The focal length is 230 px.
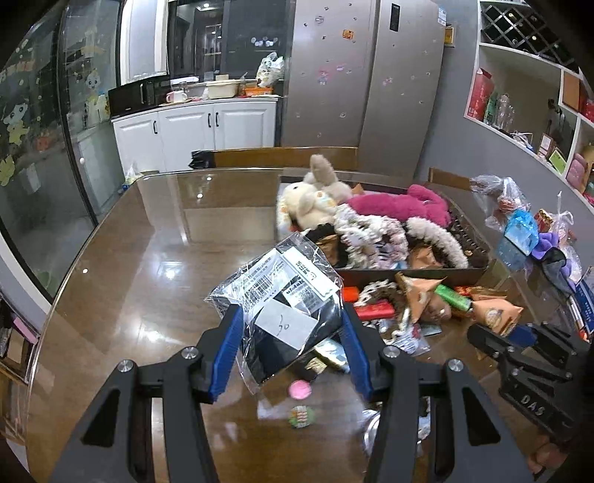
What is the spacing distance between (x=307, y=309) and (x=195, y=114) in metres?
1.705

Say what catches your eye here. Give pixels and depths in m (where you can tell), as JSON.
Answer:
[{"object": "cream plush rabbit", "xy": [308, 201], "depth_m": 0.276}, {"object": "clear plastic bag", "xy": [282, 297]}, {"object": "desk", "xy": [149, 268], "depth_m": 0.264}]

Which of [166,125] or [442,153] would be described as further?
[166,125]

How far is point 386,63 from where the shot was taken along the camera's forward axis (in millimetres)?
853

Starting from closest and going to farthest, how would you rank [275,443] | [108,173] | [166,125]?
1. [275,443]
2. [166,125]
3. [108,173]

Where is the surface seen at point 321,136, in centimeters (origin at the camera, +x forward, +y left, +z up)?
(117.3, -17.4, 63.5)

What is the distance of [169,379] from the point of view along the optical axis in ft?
0.193

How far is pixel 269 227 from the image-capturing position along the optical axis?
1.117 feet

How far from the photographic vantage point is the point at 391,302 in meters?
0.239

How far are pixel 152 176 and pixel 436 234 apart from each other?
58.4cm

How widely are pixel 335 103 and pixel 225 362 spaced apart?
1.296 meters

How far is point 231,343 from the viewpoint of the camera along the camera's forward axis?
0.300 ft

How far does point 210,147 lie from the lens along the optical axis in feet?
5.004

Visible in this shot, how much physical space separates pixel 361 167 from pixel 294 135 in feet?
1.505

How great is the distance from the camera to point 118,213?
35.1cm

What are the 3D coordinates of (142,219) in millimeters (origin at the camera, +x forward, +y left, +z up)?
(339, 261, 51)

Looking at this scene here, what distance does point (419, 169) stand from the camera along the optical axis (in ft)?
4.392

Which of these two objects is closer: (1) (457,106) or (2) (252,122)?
(1) (457,106)
